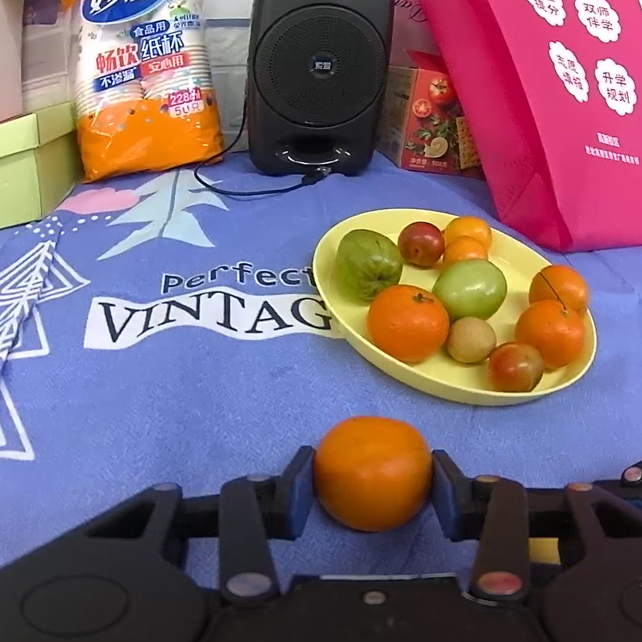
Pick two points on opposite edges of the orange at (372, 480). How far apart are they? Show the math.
Physical span ~ 3.9 cm
Endpoints: (370, 532), (375, 416)
Span in the image = sqrt((375 - 370)**2 + (532 - 416)**2) = 116 px
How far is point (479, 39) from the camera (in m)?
0.297
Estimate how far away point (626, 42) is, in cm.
34.5
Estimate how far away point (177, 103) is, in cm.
31.7
